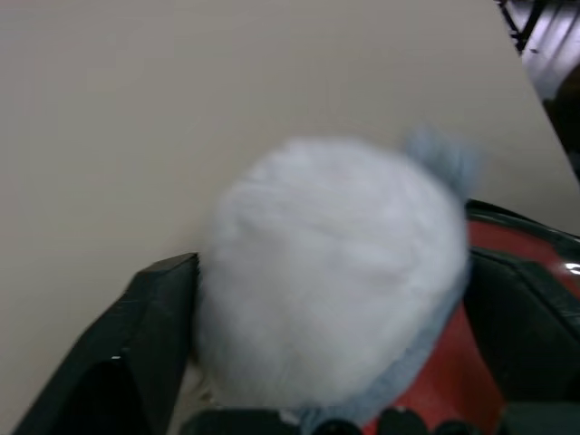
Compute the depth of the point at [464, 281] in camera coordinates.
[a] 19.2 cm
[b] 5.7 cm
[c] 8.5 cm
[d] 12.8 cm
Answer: [c] 8.5 cm
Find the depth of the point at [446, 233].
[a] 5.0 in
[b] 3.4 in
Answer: [b] 3.4 in
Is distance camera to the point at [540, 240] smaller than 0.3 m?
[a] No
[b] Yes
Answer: [b] Yes
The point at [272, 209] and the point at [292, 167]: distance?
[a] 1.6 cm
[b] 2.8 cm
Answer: [a] 1.6 cm
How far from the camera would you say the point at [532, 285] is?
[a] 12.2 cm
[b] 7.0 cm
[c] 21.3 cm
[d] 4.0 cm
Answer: [b] 7.0 cm
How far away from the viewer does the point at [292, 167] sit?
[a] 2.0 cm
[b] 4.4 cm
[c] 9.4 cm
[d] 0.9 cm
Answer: [c] 9.4 cm
